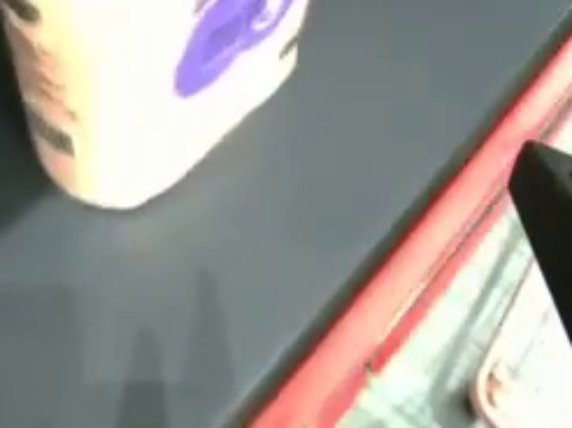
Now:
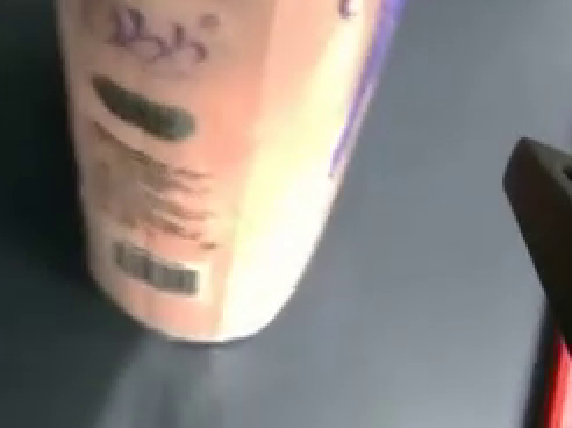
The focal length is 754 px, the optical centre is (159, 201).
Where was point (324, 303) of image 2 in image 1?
[189, 205]
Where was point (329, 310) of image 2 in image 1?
[190, 211]
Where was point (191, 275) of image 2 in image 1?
[68, 138]
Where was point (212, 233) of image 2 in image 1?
[68, 103]
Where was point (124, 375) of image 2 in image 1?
[24, 211]
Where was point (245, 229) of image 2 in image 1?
[93, 109]
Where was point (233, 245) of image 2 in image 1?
[87, 120]
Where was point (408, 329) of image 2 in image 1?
[243, 240]
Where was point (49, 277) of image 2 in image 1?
[1, 133]
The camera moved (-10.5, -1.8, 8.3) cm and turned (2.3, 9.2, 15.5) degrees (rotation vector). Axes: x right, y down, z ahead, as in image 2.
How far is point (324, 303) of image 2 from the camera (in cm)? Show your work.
Match in image 1: (189, 205)
Lens distortion: small
Without the rotation = (189, 205) rotated by (-2.3, -9.2, -15.5) degrees = (73, 243)
Parallax in x = 73 − 324 = -251 px
Pixels from centre = 73 − 159 = -86 px
Depth = (focal length × move right − pixels from centre × move ahead) / parallax = (754 × (-10.5) − (-86) × 8.3) / (-251) = (-7917 − (-713.8)) / (-251) = -7203.2 / (-251) = 28.7 cm
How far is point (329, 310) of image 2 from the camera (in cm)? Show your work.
Match in image 1: (190, 211)
Lens distortion: small
Without the rotation = (190, 211) rotated by (-2.3, -9.2, -15.5) degrees = (76, 249)
Parallax in x = 76 − 329 = -253 px
Pixels from centre = 76 − 159 = -83 px
Depth = (focal length × move right − pixels from centre × move ahead) / parallax = (754 × (-10.5) − (-83) × 8.3) / (-253) = (-7917 − (-688.9)) / (-253) = -7228.1 / (-253) = 28.6 cm
